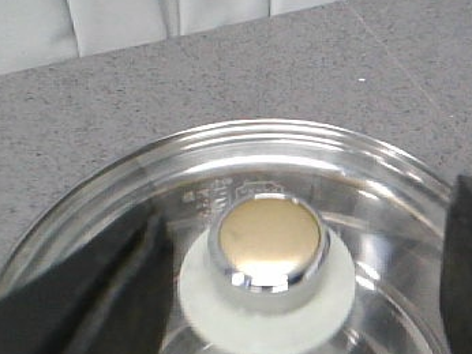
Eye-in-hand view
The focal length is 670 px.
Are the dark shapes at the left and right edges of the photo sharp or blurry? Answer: Blurry and out of focus
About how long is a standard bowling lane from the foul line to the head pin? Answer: It is about 18 metres (60 feet) long.
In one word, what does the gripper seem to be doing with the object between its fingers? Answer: Grasping
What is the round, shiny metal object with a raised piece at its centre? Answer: A pot lid
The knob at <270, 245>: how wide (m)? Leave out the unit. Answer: 0.060
